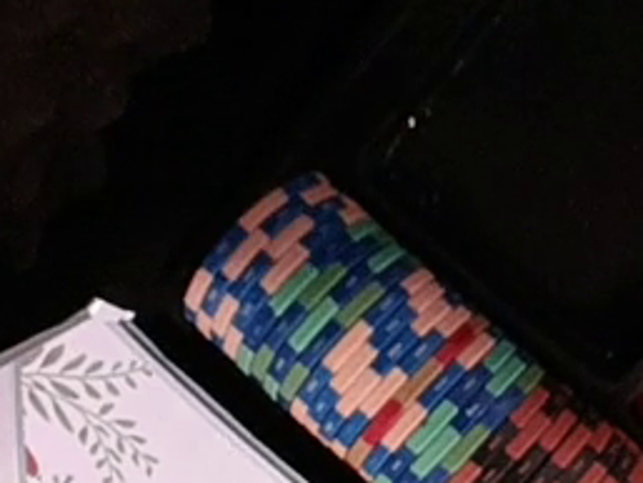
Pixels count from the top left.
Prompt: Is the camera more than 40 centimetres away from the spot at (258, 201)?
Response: no

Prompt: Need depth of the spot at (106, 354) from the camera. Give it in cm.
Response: 21.6

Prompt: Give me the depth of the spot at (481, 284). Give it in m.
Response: 0.168

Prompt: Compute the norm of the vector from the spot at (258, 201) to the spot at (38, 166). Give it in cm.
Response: 4.1

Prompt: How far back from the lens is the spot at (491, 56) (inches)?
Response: 6.8

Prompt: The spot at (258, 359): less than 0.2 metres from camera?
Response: yes

